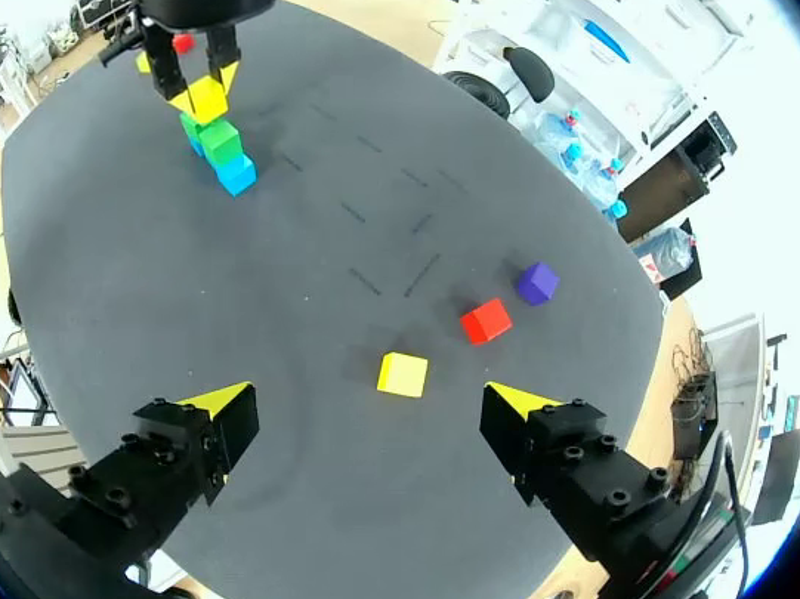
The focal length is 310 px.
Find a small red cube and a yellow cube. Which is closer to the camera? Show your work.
Small red cube: pixel (484, 324), depth: about 25.7 cm
Yellow cube: pixel (402, 376), depth: about 23.1 cm
Compare the depths: 23.1 < 25.7
Answer: yellow cube
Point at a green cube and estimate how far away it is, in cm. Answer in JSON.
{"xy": [221, 144], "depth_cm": 23.4}
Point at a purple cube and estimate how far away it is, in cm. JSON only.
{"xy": [537, 284], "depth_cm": 28.2}
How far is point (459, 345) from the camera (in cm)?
28.0
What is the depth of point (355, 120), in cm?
34.7
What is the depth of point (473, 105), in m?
0.404
